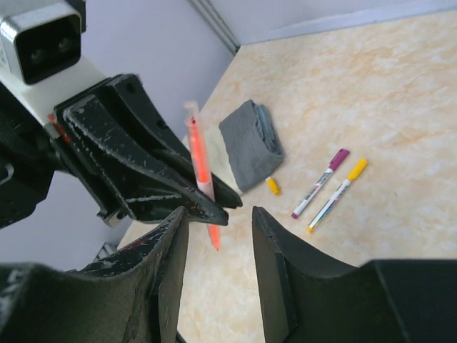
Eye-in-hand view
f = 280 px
**When the orange pen located at column 197, row 146 is pulled away from the yellow-capped pen located at column 358, row 169, which side of the orange pen located at column 197, row 146 goes last, right or left?**
Right.

**For a vector drawn from the yellow-capped pen located at column 358, row 169 to the orange pen located at column 197, row 146 in image coordinates, does its horizontal component point left or right?**
Left.

**Moving the yellow-capped pen located at column 358, row 169 and the orange pen located at column 197, row 146 only sideways so that one eclipses the other as seen from the camera, which gets eclipsed, the orange pen located at column 197, row 146 or the yellow-capped pen located at column 358, row 169?**
The yellow-capped pen.

**Would the orange pen located at column 197, row 146 take up more of the picture if it were relocated to the magenta-capped pen located at column 343, row 153's position?**
No.

